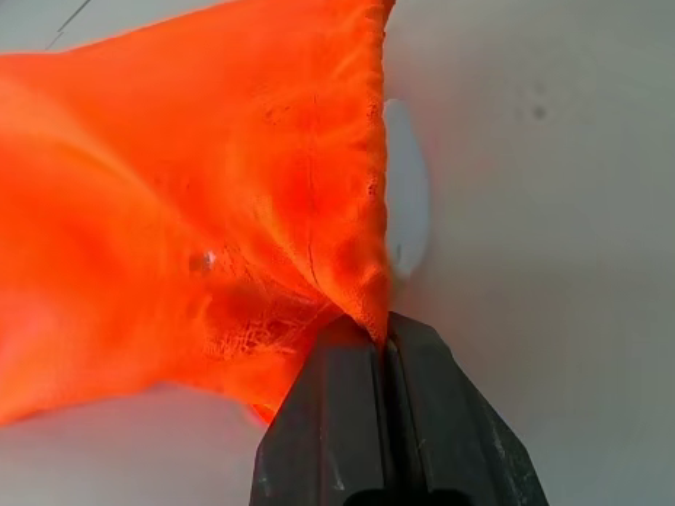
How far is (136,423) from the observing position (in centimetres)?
12.5

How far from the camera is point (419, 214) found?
0.419 ft

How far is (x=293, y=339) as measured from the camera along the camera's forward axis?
103 mm

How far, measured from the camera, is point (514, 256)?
4.56 inches

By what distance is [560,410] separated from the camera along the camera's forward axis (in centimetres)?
9.5

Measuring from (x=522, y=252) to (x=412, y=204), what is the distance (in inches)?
1.06

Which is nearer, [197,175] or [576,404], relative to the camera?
[576,404]

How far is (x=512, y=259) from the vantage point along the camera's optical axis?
0.115 metres

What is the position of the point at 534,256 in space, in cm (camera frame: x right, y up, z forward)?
(3.9, -0.1, 11.5)

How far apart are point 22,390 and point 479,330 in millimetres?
118

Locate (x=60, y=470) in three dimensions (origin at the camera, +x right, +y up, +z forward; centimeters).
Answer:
(-6.6, -5.2, 13.1)

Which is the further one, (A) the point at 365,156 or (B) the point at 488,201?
(B) the point at 488,201

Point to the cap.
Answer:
(406,208)

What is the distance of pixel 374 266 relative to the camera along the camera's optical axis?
0.293 feet

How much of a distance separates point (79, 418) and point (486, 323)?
0.326ft

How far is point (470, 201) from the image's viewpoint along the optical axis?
0.127 m

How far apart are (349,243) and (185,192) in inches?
1.80

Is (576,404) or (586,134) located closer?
(576,404)
